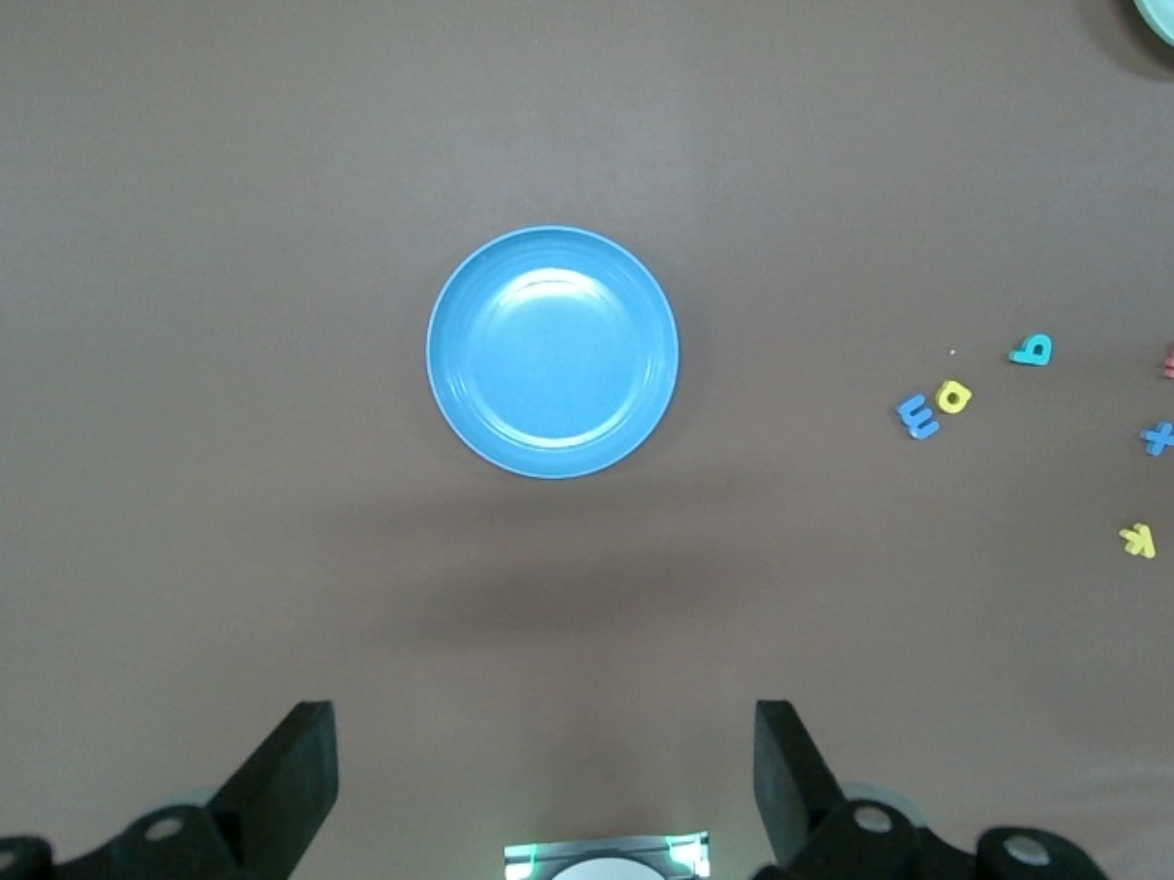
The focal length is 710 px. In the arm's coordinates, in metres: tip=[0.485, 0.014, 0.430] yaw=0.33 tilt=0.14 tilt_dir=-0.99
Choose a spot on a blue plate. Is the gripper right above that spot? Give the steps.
Blue plate: at (553, 330)
Where the gripper would land: (562, 409)
Offset right in the picture: about -0.005 m
Offset up in the picture: about 0.064 m
Picture right, in the arm's axes = (cos(yaw), sin(yaw)) = (cos(0.33), sin(0.33)) = (0.946, 0.324)
Picture up, in the arm's axes = (-sin(yaw), cos(yaw)) = (-0.324, 0.946)
Move = offset right * picture right + offset up * picture up = -0.005 * (0.946, 0.324) + 0.064 * (-0.324, 0.946) = (-0.025, 0.059) m
Target = tip + move = (0.485, 0.014) + (-0.025, 0.059) = (0.460, 0.073) m
Length of the move = sqrt((-0.025)^2 + 0.059^2) = 0.064 m
Lined up (within 0.02 m)? 0.064 >= 0.02, so no
